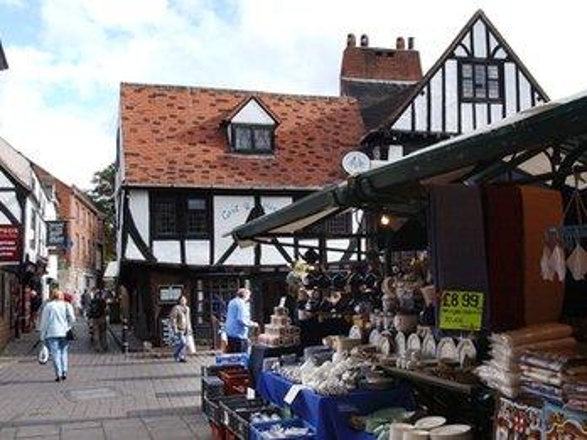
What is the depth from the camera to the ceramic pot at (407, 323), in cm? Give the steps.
Opposite edges: (394, 323), (417, 323)
True size across the view ≈ 20.2 cm
Size in pixels = 417 - 394 = 23 px
Focal length ≈ 730 px
Depth = focal length × true size / size in pixels = 730 × 20.2 / 23 = 641.1 cm
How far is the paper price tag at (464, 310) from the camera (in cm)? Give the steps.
Opposite edges: (438, 310), (484, 310)
True size across the view ≈ 26.8 cm
Size in pixels = 484 - 438 = 46 px
Depth = focal length × true size / size in pixels = 730 × 26.8 / 46 = 425.3 cm
